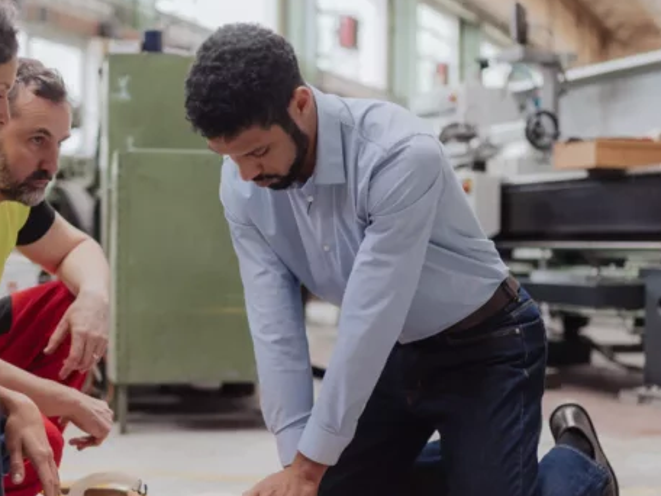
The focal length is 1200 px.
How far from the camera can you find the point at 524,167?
5883 millimetres

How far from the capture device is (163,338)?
3744 millimetres

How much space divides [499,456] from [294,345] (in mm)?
392

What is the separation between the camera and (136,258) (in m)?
3.73

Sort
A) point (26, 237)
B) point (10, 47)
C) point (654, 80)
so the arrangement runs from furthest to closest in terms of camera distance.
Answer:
point (654, 80) → point (26, 237) → point (10, 47)

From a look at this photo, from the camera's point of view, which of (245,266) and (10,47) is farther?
(245,266)

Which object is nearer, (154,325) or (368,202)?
(368,202)

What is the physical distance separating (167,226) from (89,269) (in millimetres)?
1404

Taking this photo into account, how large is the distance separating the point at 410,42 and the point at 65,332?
11605mm

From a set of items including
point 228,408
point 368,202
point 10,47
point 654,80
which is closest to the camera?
point 10,47

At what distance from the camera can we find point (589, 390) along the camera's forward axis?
5035 mm

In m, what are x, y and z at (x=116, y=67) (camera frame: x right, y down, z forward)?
(-0.72, -0.61, 4.13)

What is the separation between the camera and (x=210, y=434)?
3.81m

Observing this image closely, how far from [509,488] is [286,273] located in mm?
515

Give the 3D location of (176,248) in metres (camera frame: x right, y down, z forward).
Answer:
(-0.48, 0.00, 3.75)

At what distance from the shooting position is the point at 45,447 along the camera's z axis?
1.68 m

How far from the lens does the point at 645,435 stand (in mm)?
3791

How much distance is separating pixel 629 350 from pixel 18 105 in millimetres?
4872

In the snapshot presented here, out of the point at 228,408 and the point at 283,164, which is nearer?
the point at 283,164

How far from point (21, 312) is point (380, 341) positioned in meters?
0.89

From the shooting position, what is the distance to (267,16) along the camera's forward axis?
1084 centimetres

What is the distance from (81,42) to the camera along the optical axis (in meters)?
8.20

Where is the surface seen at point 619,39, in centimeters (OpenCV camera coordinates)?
(547, -392, 2306)
